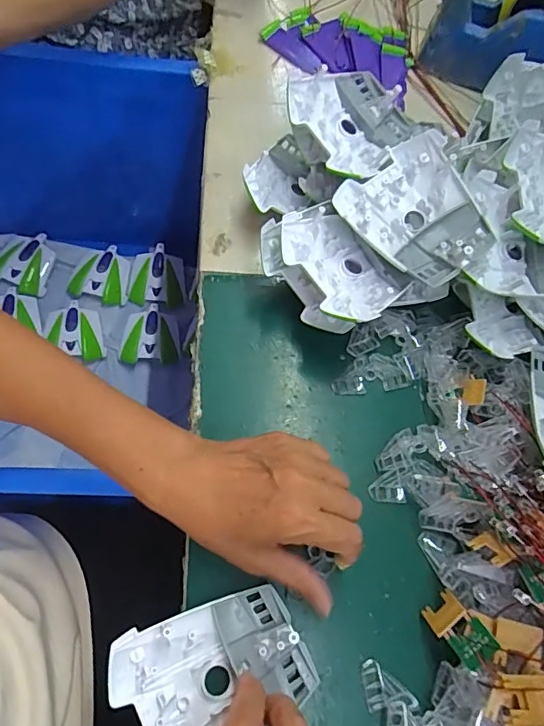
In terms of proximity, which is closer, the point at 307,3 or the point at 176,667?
the point at 176,667

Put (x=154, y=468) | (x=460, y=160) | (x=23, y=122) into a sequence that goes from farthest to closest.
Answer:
(x=23, y=122)
(x=460, y=160)
(x=154, y=468)

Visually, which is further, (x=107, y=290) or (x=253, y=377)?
(x=107, y=290)

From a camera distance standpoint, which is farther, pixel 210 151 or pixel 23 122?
pixel 23 122

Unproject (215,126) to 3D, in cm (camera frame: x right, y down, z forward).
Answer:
(-5.6, -23.6, 48.7)

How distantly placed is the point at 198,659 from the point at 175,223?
25.69 inches

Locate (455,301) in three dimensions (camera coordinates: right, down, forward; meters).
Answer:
(0.160, -0.053, 0.426)

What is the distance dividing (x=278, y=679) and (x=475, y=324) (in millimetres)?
293

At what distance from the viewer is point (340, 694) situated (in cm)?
31.0

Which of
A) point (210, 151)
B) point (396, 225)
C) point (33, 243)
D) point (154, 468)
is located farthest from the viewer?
point (33, 243)

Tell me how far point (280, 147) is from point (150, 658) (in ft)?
1.37

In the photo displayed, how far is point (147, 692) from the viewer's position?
28.7cm

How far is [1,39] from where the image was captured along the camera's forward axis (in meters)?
0.46

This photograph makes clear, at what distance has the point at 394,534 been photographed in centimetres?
35.2

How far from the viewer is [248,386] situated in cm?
38.7

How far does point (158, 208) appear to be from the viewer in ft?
2.59

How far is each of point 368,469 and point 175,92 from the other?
19.38 inches

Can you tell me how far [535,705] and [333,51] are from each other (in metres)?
0.60

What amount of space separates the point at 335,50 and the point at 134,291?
459mm

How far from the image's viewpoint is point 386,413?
1.273ft

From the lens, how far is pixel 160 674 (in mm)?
293

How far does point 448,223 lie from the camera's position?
376mm

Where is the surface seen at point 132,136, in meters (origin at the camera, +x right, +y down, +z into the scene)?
(-0.193, -0.314, 0.676)
